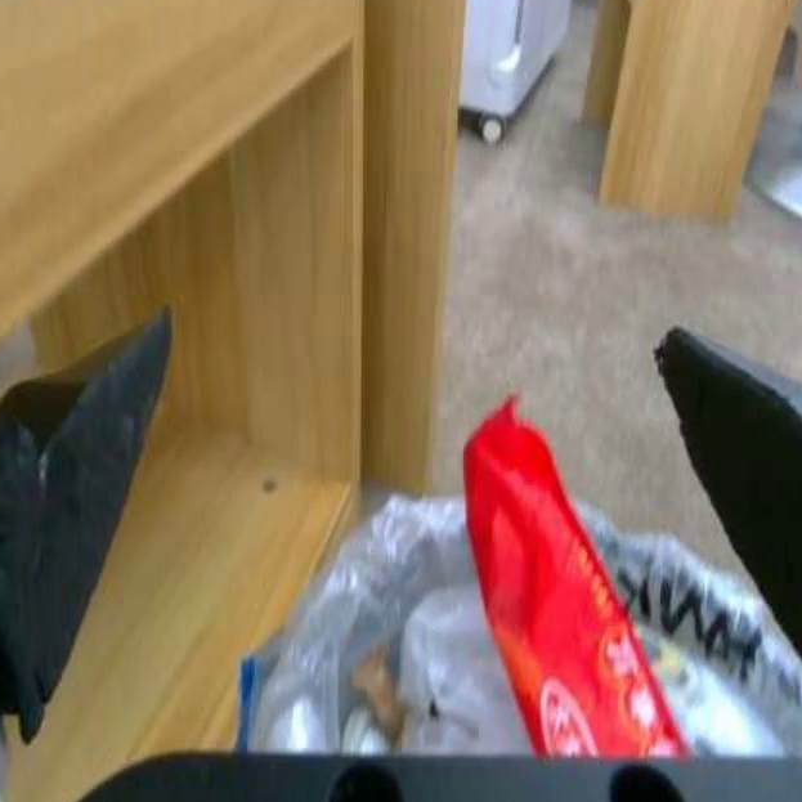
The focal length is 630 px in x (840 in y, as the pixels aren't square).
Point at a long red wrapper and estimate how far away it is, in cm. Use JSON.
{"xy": [558, 604], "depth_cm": 28.9}
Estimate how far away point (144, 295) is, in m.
0.623
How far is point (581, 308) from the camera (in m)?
0.985
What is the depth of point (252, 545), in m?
0.562
